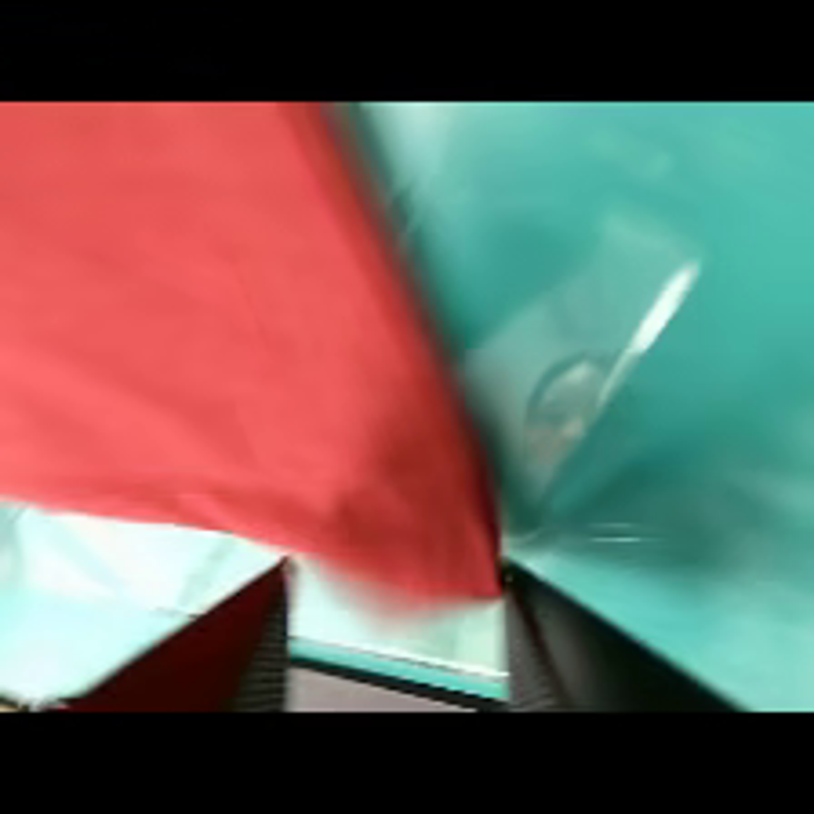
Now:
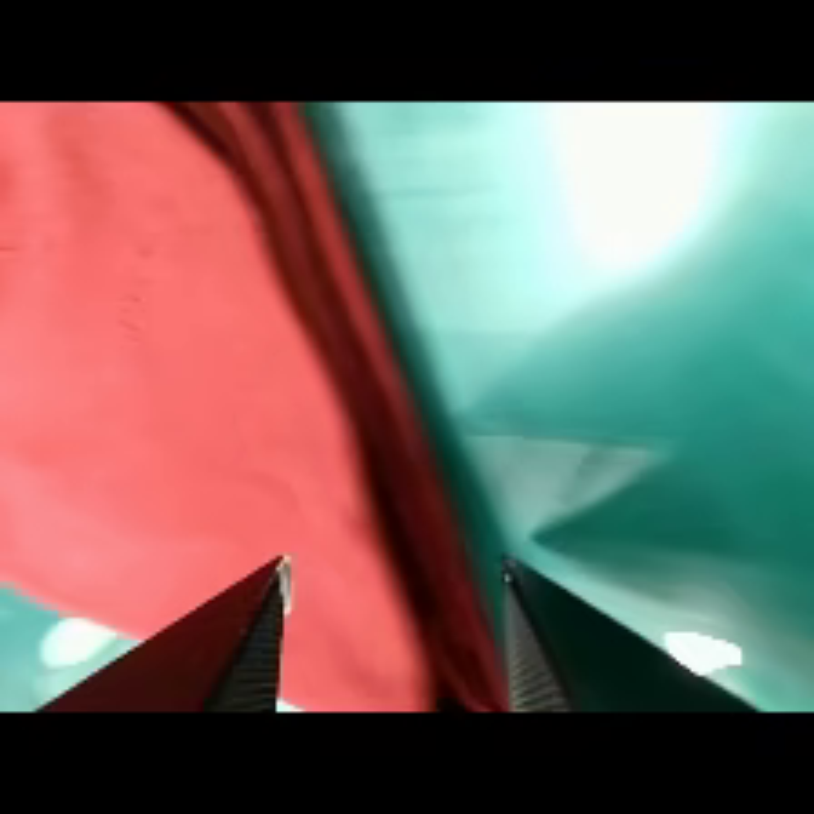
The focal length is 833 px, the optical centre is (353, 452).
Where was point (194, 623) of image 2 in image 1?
on the gripper
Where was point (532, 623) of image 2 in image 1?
on the gripper
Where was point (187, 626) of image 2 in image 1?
on the gripper
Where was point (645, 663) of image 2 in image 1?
on the gripper
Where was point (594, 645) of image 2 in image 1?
on the gripper
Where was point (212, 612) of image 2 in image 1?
on the gripper
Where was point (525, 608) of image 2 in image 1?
on the gripper
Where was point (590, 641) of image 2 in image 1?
on the gripper
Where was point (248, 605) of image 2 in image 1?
on the gripper
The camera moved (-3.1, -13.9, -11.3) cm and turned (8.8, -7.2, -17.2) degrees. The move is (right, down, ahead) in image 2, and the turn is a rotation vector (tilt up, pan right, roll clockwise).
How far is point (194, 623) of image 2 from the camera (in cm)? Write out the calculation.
Match in image 1: it moves with the camera, so can't triangulate
Estimated depth ≈ 13.3 cm
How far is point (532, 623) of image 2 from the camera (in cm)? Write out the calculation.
Match in image 1: it moves with the camera, so can't triangulate
Estimated depth ≈ 13.9 cm
